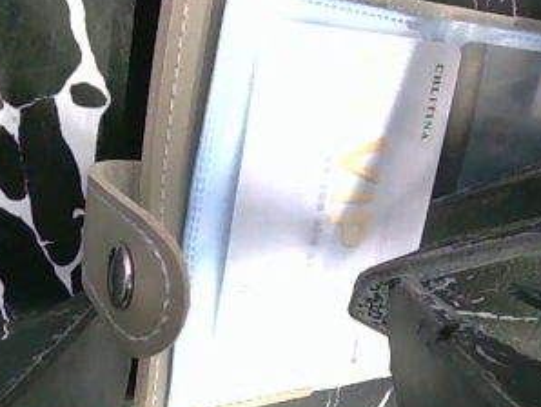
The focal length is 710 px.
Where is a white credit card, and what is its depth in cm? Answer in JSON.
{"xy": [347, 104], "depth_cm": 15.4}
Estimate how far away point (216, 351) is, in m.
0.158
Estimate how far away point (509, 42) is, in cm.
17.1
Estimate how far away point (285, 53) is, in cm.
14.1
